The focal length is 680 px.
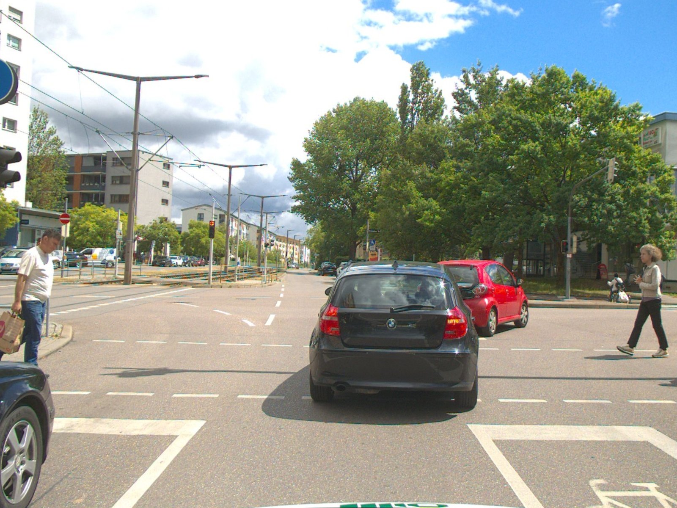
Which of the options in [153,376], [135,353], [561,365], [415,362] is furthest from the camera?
[135,353]

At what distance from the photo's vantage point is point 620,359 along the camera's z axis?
10.3 metres

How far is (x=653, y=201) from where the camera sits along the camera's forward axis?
37.0m

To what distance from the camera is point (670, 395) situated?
7.50 m

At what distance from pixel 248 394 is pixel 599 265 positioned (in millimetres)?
42650

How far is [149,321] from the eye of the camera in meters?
15.1

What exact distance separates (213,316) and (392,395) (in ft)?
34.3

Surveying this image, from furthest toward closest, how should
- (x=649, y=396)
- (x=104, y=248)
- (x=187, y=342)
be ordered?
(x=104, y=248) > (x=187, y=342) > (x=649, y=396)

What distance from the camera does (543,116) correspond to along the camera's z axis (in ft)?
130

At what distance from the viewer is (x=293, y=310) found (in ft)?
63.5

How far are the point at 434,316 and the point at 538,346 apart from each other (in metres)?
6.05

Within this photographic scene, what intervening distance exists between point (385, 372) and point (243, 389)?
81.5 inches

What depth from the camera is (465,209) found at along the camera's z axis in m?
44.4

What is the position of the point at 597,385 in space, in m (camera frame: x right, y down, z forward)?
(3.08, 1.50, 8.06)

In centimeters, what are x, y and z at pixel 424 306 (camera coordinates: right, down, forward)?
(80, 46, 631)

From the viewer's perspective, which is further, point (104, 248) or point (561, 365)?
point (104, 248)

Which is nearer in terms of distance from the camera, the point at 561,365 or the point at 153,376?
the point at 153,376

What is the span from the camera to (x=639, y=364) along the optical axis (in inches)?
381

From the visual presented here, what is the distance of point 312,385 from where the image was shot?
313 inches

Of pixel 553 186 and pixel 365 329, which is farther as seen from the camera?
pixel 553 186

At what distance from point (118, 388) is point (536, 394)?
183 inches

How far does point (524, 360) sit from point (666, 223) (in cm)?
3587

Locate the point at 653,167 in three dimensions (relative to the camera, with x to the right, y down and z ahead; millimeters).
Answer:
(17805, -4643, 38123)
